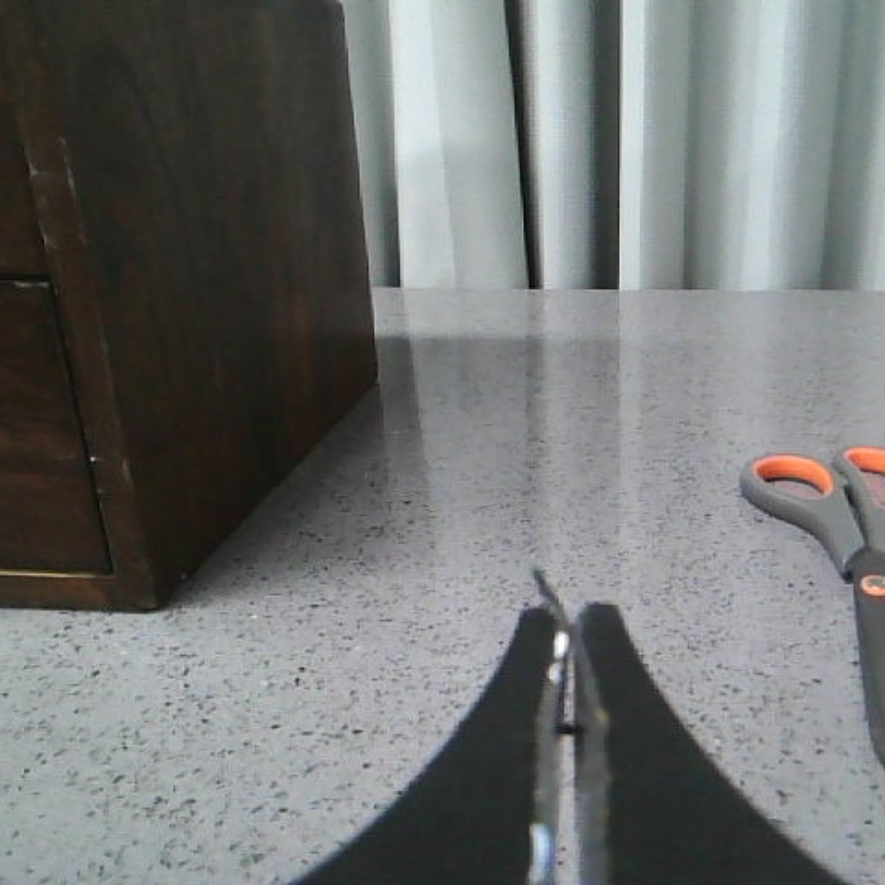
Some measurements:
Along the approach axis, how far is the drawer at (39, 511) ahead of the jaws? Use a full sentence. The forward offset of the drawer at (39, 511) from the gripper's fingertips along the gripper's pointing direction is 16.9 centimeters.
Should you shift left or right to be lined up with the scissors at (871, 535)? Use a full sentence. To bring the tool in line with the scissors at (871, 535), nudge it right.
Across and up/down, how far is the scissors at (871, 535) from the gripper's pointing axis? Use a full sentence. To line the gripper up with the scissors at (871, 535) in its own frame, it should move 11.0 centimeters to the right and 8.4 centimeters down.
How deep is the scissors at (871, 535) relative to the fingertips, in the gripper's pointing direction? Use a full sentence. The axial distance from the jaws to the scissors at (871, 535) is 19.6 centimeters.
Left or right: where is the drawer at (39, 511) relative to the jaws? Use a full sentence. Relative to my fingers, the drawer at (39, 511) is on my left.
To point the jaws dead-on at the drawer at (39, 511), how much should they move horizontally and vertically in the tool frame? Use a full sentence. Aligning the claw with the drawer at (39, 511) in the gripper's own frame takes 17.2 centimeters to the left and 5.9 centimeters down.
